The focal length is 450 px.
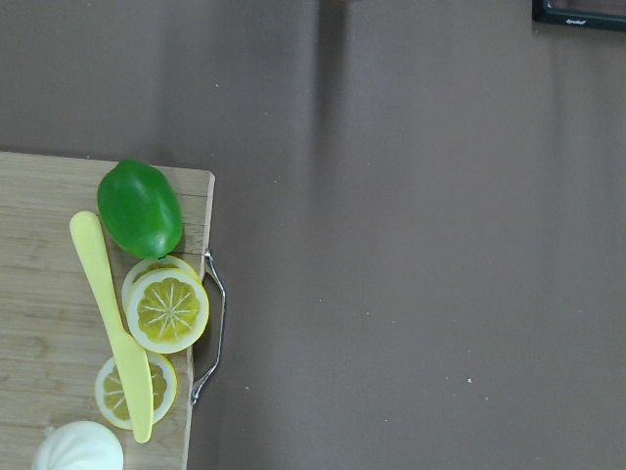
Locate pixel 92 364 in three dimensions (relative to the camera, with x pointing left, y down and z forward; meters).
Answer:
(0.164, 0.097, 0.334)

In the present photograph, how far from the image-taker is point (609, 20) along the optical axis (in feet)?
1.235

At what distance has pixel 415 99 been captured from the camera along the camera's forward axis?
374 mm

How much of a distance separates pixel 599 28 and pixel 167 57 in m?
0.365

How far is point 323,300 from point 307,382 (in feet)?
0.213

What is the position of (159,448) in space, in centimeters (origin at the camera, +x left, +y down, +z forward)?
(11.4, 15.9, 33.3)

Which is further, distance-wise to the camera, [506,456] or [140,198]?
[506,456]

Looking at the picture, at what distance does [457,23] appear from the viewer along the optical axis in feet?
1.248

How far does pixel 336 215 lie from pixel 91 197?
0.189 metres

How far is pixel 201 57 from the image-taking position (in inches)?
14.54

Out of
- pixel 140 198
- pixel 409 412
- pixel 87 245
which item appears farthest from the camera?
pixel 409 412

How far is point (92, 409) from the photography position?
0.332 m

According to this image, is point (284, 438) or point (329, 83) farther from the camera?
point (329, 83)

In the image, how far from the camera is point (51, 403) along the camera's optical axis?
331 mm

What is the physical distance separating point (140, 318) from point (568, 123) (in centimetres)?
37.4

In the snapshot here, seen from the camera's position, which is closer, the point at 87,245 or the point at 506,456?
the point at 87,245

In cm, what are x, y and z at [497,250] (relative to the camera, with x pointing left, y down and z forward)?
(-14.9, 1.4, 36.8)

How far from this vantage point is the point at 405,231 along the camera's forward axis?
0.366m

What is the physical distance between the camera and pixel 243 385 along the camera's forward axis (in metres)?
0.351

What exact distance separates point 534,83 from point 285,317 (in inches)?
11.19

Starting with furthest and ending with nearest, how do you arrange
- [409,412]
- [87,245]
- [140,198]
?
[409,412] > [87,245] > [140,198]

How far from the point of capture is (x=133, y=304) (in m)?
0.322

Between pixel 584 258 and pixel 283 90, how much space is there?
28.4 centimetres
